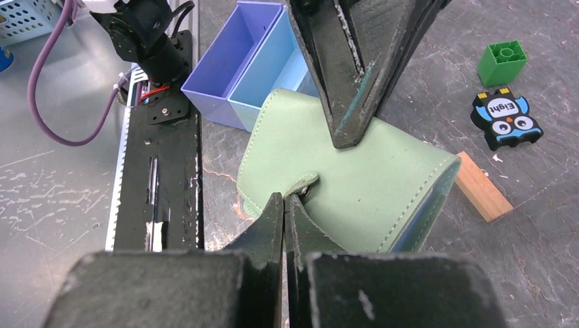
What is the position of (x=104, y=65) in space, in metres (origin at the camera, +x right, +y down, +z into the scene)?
(-0.342, -0.185, 0.546)

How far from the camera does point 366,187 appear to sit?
13.7 centimetres

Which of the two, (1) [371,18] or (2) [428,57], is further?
(2) [428,57]

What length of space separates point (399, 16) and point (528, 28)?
0.40 metres

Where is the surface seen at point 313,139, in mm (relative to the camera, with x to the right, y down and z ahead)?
(14, -13, 157)

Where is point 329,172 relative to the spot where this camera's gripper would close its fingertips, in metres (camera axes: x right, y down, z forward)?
(0.023, -0.013, 0.000)

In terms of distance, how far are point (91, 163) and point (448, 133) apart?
50.0 cm

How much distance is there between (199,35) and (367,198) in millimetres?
510

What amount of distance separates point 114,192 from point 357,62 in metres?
0.40

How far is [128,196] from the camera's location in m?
0.40

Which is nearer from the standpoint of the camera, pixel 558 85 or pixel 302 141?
pixel 302 141

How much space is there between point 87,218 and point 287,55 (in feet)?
1.20

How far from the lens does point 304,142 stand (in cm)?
15.9

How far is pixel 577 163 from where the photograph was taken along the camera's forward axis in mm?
308

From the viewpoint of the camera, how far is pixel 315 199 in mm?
149

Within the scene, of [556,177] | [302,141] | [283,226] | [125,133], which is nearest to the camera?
[283,226]

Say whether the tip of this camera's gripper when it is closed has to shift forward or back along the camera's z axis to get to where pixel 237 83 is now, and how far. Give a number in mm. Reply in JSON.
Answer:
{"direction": "forward", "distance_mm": 210}

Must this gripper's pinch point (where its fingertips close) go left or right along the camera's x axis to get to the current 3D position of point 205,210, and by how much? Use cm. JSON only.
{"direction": "left", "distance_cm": 10.2}

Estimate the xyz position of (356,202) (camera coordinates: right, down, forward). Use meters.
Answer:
(0.032, 0.018, 0.138)

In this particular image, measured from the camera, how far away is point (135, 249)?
14.38 inches

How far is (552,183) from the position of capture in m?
0.30

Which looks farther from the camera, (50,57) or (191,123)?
(50,57)

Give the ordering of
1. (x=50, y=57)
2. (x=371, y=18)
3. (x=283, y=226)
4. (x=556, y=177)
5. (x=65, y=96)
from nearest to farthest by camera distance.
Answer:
(x=283, y=226)
(x=371, y=18)
(x=556, y=177)
(x=65, y=96)
(x=50, y=57)

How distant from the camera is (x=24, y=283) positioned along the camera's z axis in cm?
37.4

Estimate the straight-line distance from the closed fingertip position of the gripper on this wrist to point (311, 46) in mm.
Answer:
78

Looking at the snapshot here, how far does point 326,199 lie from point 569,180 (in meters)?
0.31

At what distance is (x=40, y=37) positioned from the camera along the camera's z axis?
2.062ft
